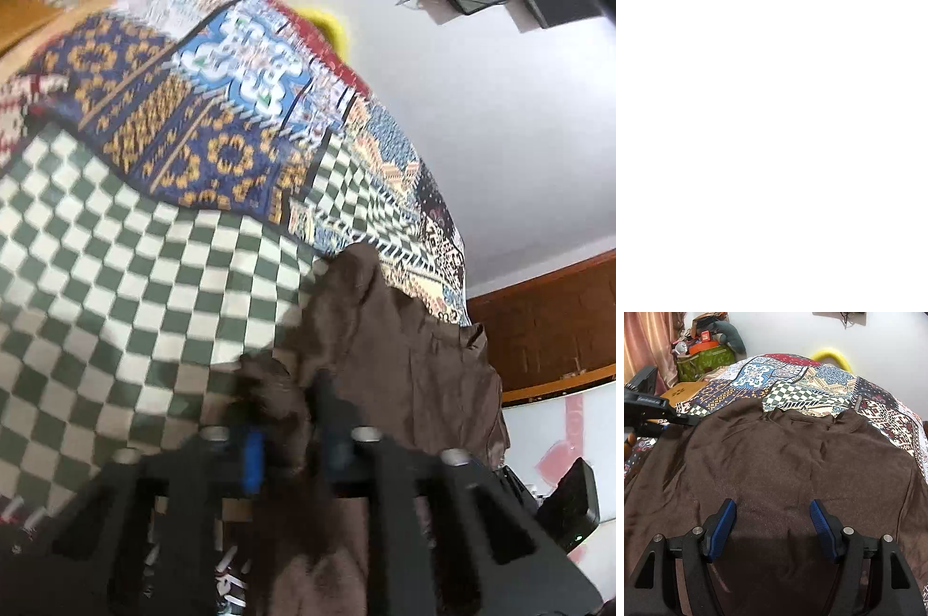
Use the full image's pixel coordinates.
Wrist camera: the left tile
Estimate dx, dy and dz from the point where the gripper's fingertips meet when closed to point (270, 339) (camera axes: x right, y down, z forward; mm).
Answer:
(-12, -17, 19)

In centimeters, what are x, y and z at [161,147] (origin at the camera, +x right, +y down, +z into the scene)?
(-10.6, -11.8, 16.9)

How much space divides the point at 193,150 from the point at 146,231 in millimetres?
84

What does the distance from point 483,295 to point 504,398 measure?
1.190 m

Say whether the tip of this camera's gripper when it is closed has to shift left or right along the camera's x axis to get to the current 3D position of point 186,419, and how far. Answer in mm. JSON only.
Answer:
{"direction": "left", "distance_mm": 45}

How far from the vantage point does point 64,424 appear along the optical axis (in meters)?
0.084

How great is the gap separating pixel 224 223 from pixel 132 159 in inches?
3.24

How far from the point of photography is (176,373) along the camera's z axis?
4.93 inches

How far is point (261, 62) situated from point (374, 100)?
0.244m

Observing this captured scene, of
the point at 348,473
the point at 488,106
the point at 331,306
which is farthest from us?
the point at 488,106

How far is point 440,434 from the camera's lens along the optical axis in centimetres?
18.7

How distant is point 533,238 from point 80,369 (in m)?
2.265

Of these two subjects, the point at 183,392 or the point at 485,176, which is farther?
the point at 485,176

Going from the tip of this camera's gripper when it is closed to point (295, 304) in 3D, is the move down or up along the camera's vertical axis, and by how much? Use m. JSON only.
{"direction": "up", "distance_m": 0.036}

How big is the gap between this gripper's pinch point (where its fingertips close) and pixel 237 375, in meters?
0.026

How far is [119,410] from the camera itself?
0.102 meters

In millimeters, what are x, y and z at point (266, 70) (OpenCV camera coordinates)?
(-38, -241, 221)

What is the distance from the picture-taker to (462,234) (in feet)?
5.468

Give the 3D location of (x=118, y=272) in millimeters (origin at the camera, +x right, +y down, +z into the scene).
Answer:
(-106, -20, 137)

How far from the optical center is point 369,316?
15.9 centimetres

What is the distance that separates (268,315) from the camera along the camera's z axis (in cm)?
15.7

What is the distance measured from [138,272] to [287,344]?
94mm

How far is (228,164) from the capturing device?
21.0cm

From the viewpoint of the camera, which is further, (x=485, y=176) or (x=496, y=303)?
(x=496, y=303)

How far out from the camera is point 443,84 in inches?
32.82

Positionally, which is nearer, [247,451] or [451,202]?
[247,451]

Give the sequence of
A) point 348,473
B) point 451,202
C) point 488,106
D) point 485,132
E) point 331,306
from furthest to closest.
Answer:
point 451,202 > point 485,132 > point 488,106 > point 331,306 > point 348,473
